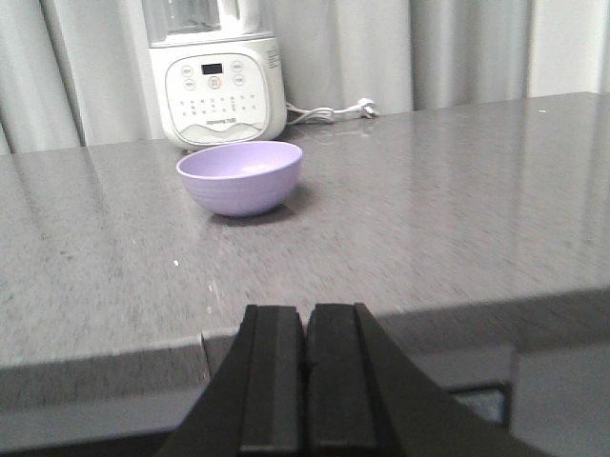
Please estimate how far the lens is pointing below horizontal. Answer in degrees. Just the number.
25
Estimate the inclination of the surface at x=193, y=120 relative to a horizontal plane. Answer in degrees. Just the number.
88
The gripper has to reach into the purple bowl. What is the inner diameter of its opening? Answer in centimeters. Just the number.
12.8
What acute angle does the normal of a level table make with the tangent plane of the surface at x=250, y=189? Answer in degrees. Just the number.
15
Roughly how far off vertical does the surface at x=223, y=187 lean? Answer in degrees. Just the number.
13
